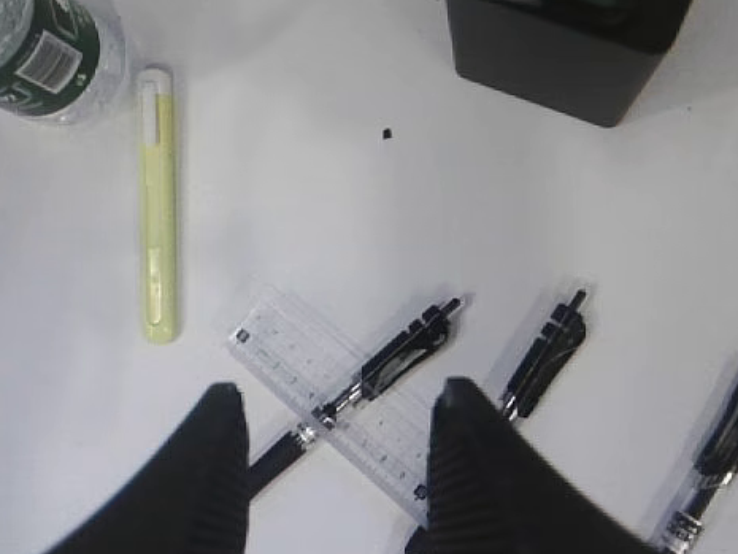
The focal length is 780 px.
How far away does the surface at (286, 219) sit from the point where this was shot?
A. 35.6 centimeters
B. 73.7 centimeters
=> A
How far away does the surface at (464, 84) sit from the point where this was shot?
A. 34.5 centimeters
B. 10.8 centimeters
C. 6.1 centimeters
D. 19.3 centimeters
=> A
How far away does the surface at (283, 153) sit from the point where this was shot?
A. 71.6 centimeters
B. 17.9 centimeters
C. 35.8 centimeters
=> C
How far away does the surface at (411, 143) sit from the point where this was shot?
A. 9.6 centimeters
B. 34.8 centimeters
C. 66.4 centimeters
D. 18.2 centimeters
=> B
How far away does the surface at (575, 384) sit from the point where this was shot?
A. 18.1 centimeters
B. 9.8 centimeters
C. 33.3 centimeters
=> C
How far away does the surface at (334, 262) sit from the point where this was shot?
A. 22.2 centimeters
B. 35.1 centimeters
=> B
